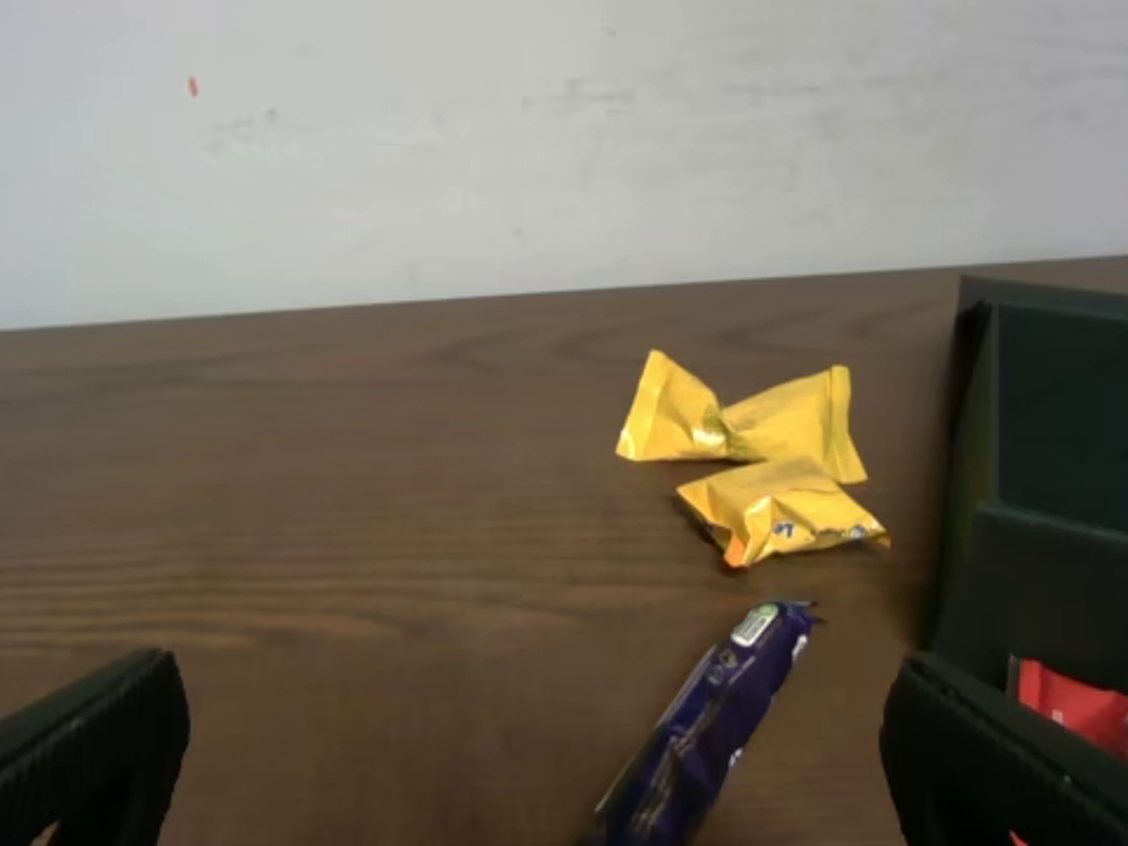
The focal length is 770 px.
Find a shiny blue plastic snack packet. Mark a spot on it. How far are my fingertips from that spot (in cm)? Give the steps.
Where the fingertips would meet: at (518, 695), depth ≈ 9.5 cm
Shiny blue plastic snack packet: at (654, 807), depth ≈ 21.3 cm
Ahead = object depth − fingertip depth = 21.3 − 9.5 = 11.8 cm
Right of the fingertips ≈ 3.7 cm
Down from the fingertips ≈ 7.4 cm
Straight-line distance = √(ahead² + right² + down²) = √(11.8² + 3.7² + 7.4²) = 14.4 cm
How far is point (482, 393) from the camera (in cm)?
47.6
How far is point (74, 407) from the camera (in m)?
0.485
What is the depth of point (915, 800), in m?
0.087
